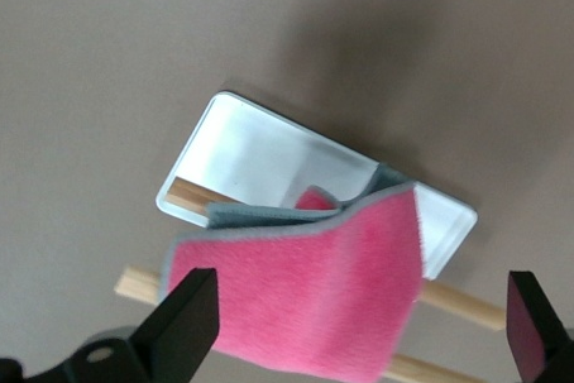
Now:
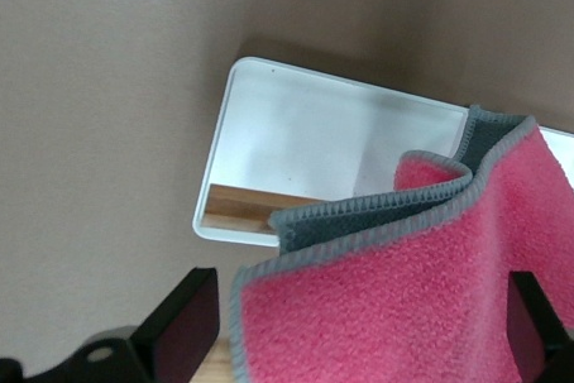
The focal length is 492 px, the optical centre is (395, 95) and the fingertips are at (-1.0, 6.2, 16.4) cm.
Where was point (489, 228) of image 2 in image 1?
[343, 246]
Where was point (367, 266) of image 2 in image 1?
[255, 248]
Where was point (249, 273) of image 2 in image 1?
[183, 236]
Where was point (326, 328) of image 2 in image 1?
[221, 279]
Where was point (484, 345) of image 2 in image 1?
[319, 320]
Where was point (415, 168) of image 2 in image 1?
[310, 197]
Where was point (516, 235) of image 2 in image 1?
[365, 257]
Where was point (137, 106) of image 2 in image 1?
[140, 107]
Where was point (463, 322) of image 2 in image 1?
[306, 299]
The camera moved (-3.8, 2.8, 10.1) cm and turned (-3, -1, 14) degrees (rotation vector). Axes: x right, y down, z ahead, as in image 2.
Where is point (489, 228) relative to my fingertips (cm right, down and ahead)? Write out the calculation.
In image 1: (343, 246)
Lens distortion: small
With the camera's turn undone = (343, 246) rotated by (3, 1, -14) degrees = (387, 225)
Shift in x = 387 - 489 = -102 px
Pixels from centre = 387 - 395 = -8 px
Depth = (focal length * move right - pixels from centre * move ahead) / shift = (492 * (-3.8) - (-8) * 10.1) / (-102) = (-1869.6 - (-80.8)) / (-102) = -1788.8 / (-102) = 17.5 cm
Right of the camera = (x - centre x) * depth / focal length = (489 - 395) * 17.5 / 492 = 3.3 cm
Down from the camera = (y - centre y) * depth / focal length = (228 - 95) * 17.5 / 492 = 4.7 cm
From the fingertips = (right, down, depth) - fingertips = (3.3, 4.7, 17.5) - (-1.0, 6.2, 16.4) = (4.3, -1.5, 1.1) cm
If I closed now, would that point be between the fingertips? maybe
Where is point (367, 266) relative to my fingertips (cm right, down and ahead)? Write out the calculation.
In image 1: (255, 248)
Lens distortion: small
With the camera's turn undone = (255, 248) rotated by (3, 1, -14) degrees = (304, 247)
Shift in x = 304 - 367 = -63 px
Pixels from centre = 304 - 395 = -91 px
Depth = (focal length * move right - pixels from centre * move ahead) / shift = (492 * (-3.8) - (-91) * 10.1) / (-63) = (-1869.6 - (-919.1)) / (-63) = -950.5 / (-63) = 15.1 cm
Right of the camera = (x - centre x) * depth / focal length = (367 - 395) * 15.1 / 492 = -0.9 cm
Down from the camera = (y - centre y) * depth / focal length = (266 - 95) * 15.1 / 492 = 5.2 cm
From the fingertips = (right, down, depth) - fingertips = (-0.9, 5.2, 15.1) - (-1.0, 6.2, 16.4) = (0.1, -1.0, -1.3) cm
If I closed now, would that point be between the fingertips? maybe
